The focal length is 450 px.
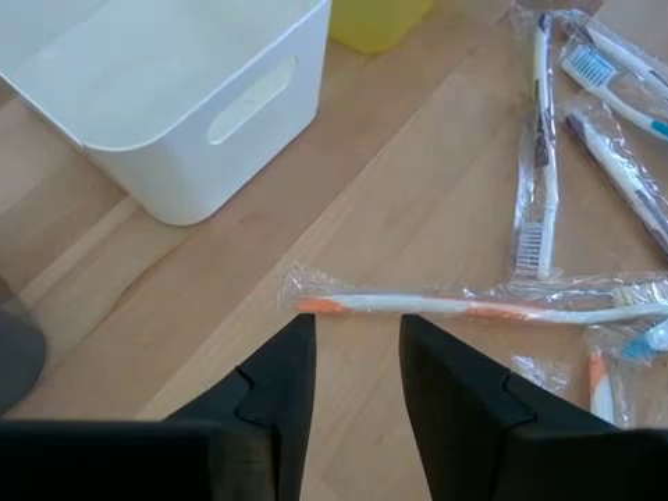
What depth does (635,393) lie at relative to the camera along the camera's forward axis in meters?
0.207

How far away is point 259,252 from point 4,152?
17.3 centimetres

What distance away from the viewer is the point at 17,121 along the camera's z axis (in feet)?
0.893

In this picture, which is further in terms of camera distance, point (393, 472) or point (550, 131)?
point (550, 131)

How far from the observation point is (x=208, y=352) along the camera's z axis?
215 millimetres

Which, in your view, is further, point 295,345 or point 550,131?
point 550,131

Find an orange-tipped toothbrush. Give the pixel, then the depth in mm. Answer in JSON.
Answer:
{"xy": [476, 308], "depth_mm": 218}

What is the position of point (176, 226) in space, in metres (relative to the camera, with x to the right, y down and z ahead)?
(-0.087, -0.013, 0.243)

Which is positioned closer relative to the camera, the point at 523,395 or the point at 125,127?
the point at 523,395

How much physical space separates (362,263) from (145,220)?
121 millimetres

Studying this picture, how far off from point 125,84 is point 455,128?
0.206 metres

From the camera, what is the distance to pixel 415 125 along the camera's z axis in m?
0.272

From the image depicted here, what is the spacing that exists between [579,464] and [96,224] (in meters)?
0.254

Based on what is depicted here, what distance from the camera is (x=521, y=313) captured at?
0.217 metres

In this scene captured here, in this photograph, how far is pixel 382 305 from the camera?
21.8 cm

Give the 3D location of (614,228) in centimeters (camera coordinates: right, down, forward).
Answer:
(14.8, -1.1, 24.3)

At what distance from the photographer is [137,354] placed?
214 mm

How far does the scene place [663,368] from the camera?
0.699ft
